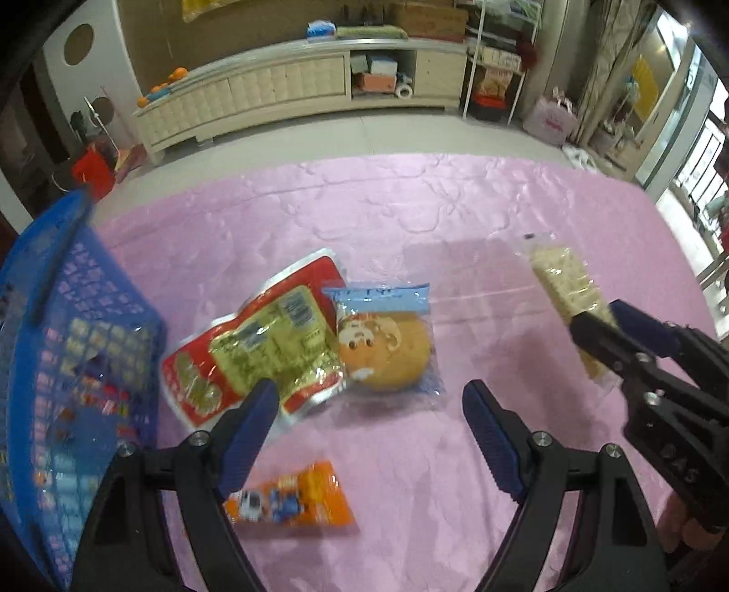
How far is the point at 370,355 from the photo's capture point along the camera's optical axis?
0.144 metres

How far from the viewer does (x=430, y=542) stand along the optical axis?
116mm

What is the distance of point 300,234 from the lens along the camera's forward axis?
216mm

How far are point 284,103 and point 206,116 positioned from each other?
1.277 feet

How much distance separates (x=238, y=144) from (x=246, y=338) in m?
1.287

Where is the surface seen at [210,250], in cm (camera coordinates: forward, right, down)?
(21.1, -13.8, -4.9)

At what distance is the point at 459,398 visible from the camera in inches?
6.23

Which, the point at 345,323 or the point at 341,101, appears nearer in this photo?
the point at 345,323

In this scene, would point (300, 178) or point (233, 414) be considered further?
point (300, 178)

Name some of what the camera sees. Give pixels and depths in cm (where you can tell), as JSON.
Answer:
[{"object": "blue mesh basket", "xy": [59, 364]}, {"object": "orange snack bar", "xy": [292, 499], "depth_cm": 11.3}, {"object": "red-and-yellow pouch", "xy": [255, 346], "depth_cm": 15.1}, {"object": "blue-topped wrapper", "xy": [387, 346], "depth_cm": 14.4}]

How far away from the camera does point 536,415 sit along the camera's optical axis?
0.150 meters

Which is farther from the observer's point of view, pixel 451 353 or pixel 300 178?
pixel 300 178

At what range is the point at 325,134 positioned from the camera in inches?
40.75

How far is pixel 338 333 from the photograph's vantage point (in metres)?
0.155

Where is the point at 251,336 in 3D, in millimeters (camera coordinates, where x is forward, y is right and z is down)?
(152, -68, 18)

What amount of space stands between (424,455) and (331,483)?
56 mm

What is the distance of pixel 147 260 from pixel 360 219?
21.2 cm

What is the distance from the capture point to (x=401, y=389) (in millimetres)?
161
